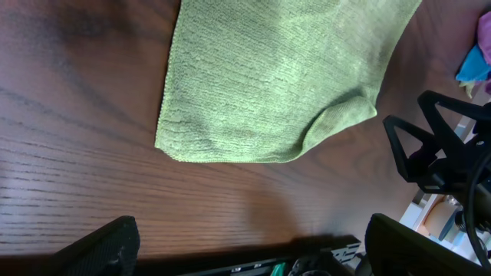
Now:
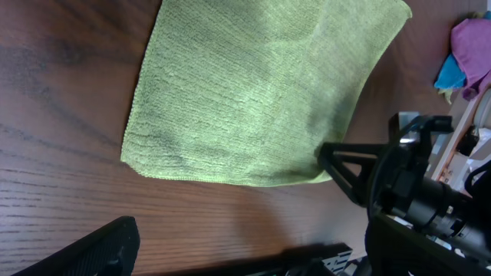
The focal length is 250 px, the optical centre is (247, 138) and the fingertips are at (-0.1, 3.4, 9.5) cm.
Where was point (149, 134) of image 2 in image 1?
[181, 120]
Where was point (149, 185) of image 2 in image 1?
[166, 166]
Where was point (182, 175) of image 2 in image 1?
[213, 158]
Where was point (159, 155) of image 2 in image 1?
[191, 140]
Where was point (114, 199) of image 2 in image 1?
[131, 179]
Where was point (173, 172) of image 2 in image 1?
[204, 155]
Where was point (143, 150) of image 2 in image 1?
[177, 136]
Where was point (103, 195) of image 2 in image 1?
[120, 174]
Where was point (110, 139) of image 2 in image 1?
[130, 118]
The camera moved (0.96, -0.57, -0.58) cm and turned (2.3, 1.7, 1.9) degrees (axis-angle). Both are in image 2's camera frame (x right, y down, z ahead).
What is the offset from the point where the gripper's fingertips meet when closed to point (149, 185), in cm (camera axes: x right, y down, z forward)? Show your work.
In image 1: (166, 166)
Lens distortion: small
Corrected for the turn = (166, 166) rotated by (-2.3, -1.7, -1.9) degrees = (158, 179)
Parallax in x = 158 - 149 = 9 px, too small to triangulate
Estimated depth: about 21.6 cm
Right of the camera = (x - centre x) * depth / focal length = (149 - 247) * 21.6 / 250 = -8.5 cm
Down from the camera = (y - centre y) * depth / focal length = (185 - 138) * 21.6 / 250 = 4.1 cm
Offset = (right, down, depth) - fingertips = (-8.5, 4.1, 21.6) - (-0.1, 3.4, 9.5) = (-8.4, 0.7, 12.1) cm
Would closing now pinch that exact spot? no
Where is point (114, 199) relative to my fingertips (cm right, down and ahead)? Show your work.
In image 1: (131, 179)
Lens distortion: small
Corrected for the turn = (131, 179) rotated by (-2.3, -1.7, -1.9) degrees = (123, 194)
Parallax in x = 123 - 114 = 9 px, too small to triangulate
Estimated depth: about 20.0 cm
Right of the camera: about -10.8 cm
Down from the camera: about 5.0 cm
Offset = (right, down, depth) - fingertips = (-10.8, 5.0, 20.0) - (-0.1, 3.4, 9.5) = (-10.7, 1.6, 10.5) cm
Would closing now pinch that exact spot? no
